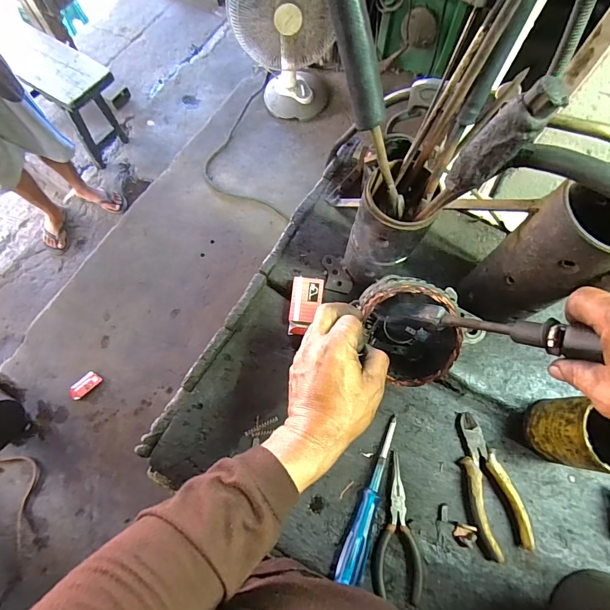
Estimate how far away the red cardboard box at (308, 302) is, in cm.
51.2
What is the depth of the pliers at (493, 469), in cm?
44.5
